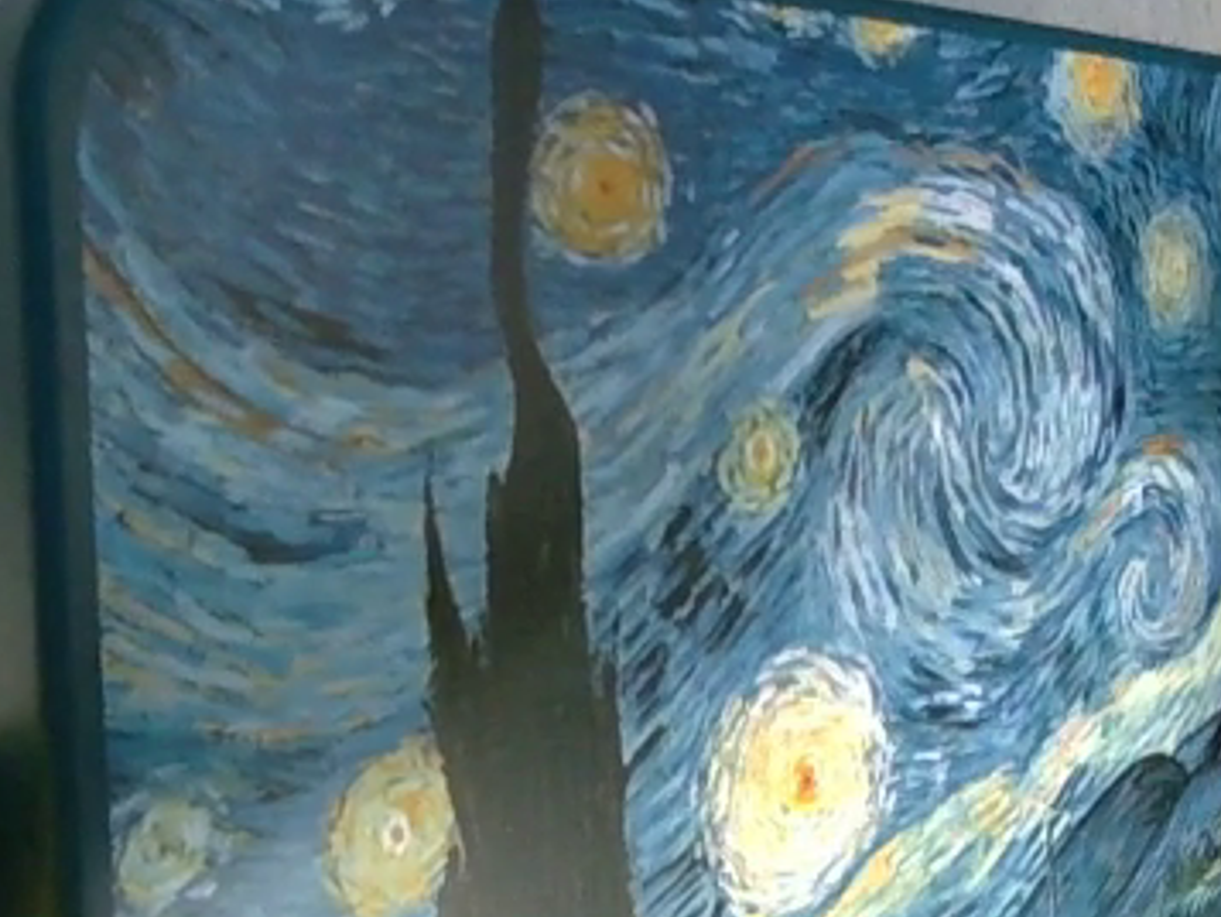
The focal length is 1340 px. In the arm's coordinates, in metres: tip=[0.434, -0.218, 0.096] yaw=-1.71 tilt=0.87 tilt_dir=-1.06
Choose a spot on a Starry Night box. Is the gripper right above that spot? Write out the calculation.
Starry Night box: at (572, 494)
Where the gripper would land: (568, 798)
Offset right in the image: about 0.000 m
Offset up in the image: about 0.023 m
Image right, in the arm's axes = (cos(yaw), sin(yaw)) = (cos(-1.71), sin(-1.71)) = (-0.139, -0.990)
Image up, in the arm's axes = (-sin(yaw), cos(yaw)) = (0.990, -0.139)
Move = offset right * image right + offset up * image up = 0.000 * (-0.139, -0.990) + 0.023 * (0.990, -0.139) = (0.023, -0.003) m
Target = tip + move = (0.434, -0.218) + (0.023, -0.003) = (0.457, -0.221) m
Length of the move = sqrt(0.023^2 + (-0.003)^2) = 0.023 m
Lined up (within 0.02 m)? 0.023 >= 0.02, so no
